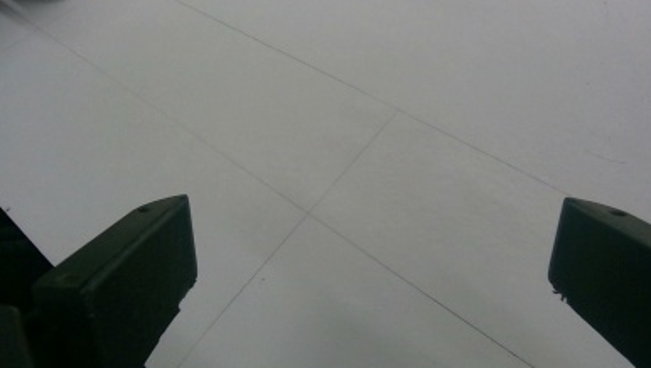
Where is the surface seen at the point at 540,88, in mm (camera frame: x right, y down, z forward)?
(142, -63, 238)

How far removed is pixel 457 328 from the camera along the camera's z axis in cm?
17.2

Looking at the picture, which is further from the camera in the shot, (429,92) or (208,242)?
(429,92)

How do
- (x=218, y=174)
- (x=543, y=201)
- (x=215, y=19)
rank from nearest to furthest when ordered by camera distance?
(x=543, y=201)
(x=218, y=174)
(x=215, y=19)

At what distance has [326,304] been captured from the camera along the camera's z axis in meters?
0.184

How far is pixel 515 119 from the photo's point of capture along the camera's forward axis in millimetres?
228

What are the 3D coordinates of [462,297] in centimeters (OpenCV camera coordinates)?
(6.8, 5.6, 17.8)

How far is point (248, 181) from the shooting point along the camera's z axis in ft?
0.737

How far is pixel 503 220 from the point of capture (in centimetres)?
19.6

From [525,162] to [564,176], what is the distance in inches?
0.86

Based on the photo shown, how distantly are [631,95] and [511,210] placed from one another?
0.121 meters

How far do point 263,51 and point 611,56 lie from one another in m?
0.247

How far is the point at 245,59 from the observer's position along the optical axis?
0.916ft

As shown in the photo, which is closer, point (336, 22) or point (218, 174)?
point (218, 174)

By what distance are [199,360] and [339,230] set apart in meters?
0.095

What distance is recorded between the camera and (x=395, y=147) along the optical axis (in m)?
0.226

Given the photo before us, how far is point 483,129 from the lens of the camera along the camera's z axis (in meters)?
0.226

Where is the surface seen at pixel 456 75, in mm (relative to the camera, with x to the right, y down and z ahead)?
(90, -75, 251)

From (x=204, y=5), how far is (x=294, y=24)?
0.086 meters

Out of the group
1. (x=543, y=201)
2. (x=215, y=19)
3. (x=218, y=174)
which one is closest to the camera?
(x=543, y=201)

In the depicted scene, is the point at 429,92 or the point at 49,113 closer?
the point at 429,92

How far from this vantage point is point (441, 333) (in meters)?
0.171

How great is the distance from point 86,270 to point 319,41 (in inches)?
10.02
